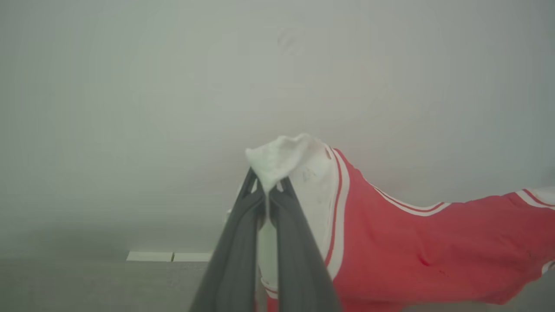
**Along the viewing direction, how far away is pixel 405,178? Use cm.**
40.1 centimeters.

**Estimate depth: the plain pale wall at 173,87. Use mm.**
294 millimeters.

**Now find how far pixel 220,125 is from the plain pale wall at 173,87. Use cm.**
8.2 centimeters.

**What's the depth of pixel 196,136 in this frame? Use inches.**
13.0 inches.

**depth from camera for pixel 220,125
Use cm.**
32.4 centimeters.

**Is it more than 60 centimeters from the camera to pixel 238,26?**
No.

